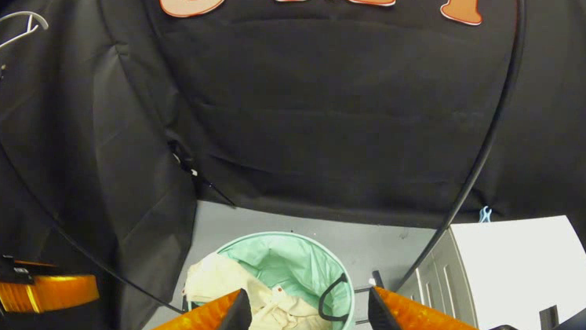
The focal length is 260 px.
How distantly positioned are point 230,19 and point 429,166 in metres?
1.075

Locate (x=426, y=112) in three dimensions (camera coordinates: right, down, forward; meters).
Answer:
(0.505, -0.236, 0.838)

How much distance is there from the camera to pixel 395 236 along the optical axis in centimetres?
133.9

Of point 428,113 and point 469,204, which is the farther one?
point 469,204

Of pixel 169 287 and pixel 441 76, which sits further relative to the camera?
pixel 169 287

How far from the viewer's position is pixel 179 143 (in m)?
1.171

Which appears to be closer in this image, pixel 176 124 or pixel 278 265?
pixel 278 265

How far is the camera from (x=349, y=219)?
139.8 centimetres

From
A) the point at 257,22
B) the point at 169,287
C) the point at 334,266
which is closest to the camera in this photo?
the point at 334,266

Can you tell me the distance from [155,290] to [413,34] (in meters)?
1.609

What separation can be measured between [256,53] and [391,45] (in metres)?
0.470

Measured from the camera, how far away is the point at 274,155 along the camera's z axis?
3.834ft

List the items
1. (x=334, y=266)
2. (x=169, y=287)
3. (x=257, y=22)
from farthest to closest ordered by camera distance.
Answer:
(x=169, y=287), (x=257, y=22), (x=334, y=266)

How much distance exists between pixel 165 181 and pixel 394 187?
1.163 m

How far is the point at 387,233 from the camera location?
1364 millimetres

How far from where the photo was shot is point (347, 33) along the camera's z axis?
702 mm

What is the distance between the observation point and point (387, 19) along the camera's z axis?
2.058 feet

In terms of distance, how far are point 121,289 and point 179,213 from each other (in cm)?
58.7

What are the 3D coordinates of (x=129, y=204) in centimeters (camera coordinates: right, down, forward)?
(-71.8, 18.0, 90.8)

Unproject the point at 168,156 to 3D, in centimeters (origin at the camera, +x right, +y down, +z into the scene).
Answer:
(-65.4, -5.9, 119.1)

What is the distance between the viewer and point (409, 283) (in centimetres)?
75.7

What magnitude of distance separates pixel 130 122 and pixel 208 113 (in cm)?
36.7

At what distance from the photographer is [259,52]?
0.811 metres
